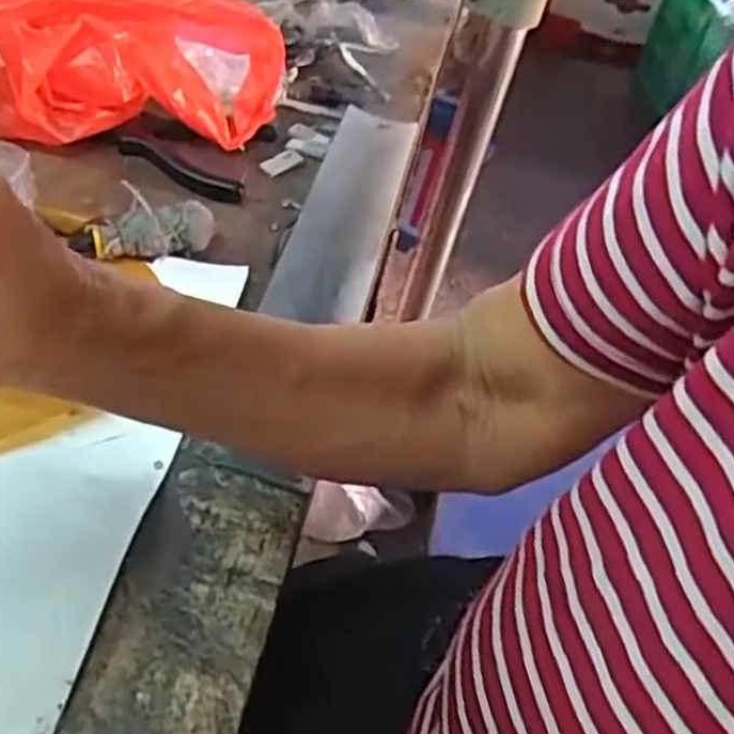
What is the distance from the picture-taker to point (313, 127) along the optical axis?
59.7 centimetres

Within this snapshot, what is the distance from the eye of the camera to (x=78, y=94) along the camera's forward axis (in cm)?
50.5

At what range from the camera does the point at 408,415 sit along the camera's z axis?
33.7 cm

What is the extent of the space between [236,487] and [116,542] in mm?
58

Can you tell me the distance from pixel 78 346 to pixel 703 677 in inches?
7.10

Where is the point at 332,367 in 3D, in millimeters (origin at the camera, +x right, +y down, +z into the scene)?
(-14, -1, 309)

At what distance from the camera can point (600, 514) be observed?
0.276 metres

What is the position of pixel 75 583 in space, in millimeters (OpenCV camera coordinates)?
(-111, 81, 321)

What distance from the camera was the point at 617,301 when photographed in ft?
0.942

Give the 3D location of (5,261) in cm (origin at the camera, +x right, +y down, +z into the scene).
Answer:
(-8.8, -2.6, 19.6)

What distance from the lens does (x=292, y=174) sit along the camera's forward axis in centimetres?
55.3

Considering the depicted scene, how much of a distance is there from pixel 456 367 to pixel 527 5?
519 millimetres

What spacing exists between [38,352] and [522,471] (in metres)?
0.207

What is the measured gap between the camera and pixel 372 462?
336mm

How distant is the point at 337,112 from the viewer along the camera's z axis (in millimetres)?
621

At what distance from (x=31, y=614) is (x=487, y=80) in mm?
668

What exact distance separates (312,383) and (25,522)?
0.433ft

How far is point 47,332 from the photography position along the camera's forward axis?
0.728 feet
